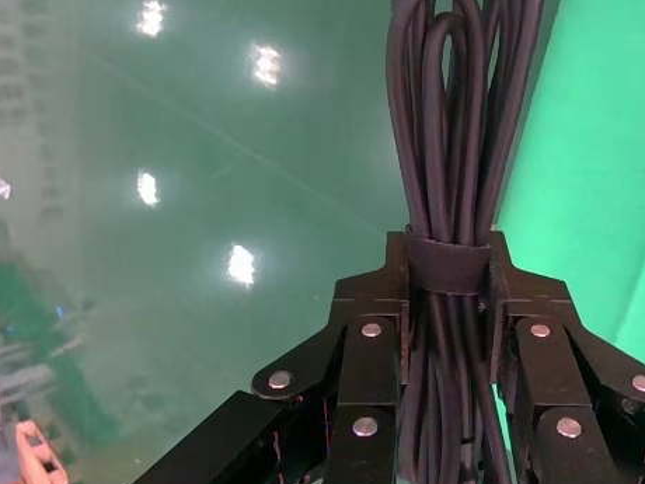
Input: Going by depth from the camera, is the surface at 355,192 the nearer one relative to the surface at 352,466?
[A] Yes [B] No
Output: [B]
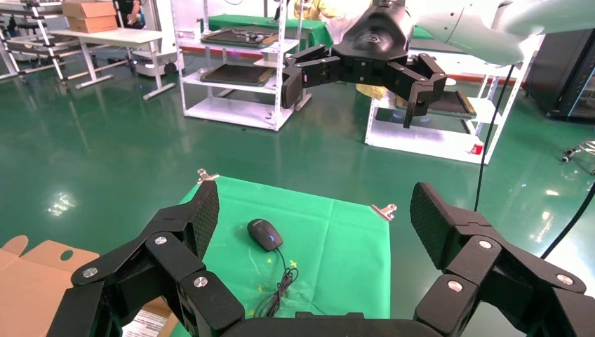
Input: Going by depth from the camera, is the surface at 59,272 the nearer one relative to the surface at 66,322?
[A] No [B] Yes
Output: [A]
